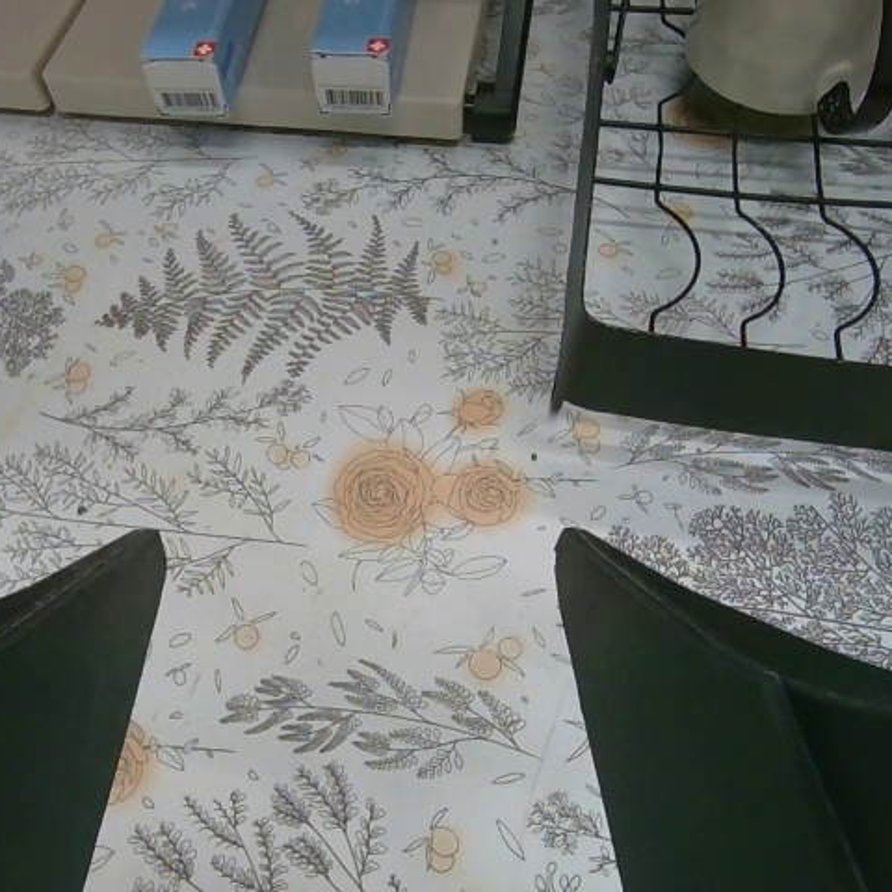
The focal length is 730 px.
**Along the gripper's axis, how far is the cream board located at (91, 75) ahead of the jaws?**
Estimated 12.7 inches.

**Hey, is the blue carton located at (196, 54) within 6.2 inches of your fingertips right now?**
No.

**how much to nudge the hand left or right for the cream board located at (91, 75)**
Around 5.7 inches to the left.

